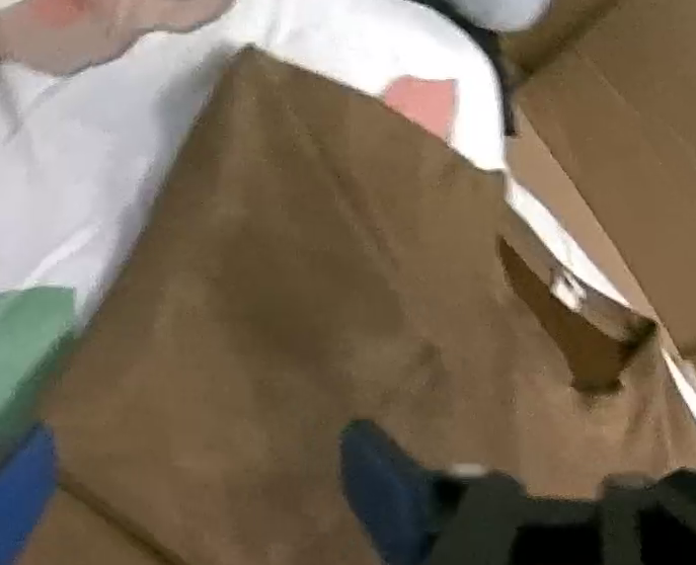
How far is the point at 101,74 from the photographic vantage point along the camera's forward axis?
33.0 centimetres

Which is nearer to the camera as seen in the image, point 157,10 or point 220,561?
point 220,561

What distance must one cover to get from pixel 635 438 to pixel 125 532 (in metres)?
0.36

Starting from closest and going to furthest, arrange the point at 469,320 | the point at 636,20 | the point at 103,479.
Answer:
the point at 103,479 < the point at 469,320 < the point at 636,20

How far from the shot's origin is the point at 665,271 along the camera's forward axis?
25.04 inches

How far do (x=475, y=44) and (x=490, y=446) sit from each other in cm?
26.0

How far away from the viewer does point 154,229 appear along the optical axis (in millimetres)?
293

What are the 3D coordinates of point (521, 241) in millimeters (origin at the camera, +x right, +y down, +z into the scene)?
(113, -26, 478)

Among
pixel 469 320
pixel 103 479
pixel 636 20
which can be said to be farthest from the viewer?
pixel 636 20

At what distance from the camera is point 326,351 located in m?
0.33

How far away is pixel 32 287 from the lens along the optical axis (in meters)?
0.26

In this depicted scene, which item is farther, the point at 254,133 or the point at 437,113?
the point at 437,113

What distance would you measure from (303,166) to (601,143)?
37.8 centimetres

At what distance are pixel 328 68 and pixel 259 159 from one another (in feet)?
0.26

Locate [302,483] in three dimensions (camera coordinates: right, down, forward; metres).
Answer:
(-0.016, 0.079, 0.289)

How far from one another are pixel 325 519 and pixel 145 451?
0.08 meters

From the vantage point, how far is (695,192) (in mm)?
597

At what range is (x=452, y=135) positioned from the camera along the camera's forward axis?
1.451ft

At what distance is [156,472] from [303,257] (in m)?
0.13

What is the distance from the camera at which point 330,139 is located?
0.37 metres

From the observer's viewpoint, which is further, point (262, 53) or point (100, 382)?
point (262, 53)

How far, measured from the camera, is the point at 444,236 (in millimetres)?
415

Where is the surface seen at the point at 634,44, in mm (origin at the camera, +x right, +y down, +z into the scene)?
(250, -195, 581)
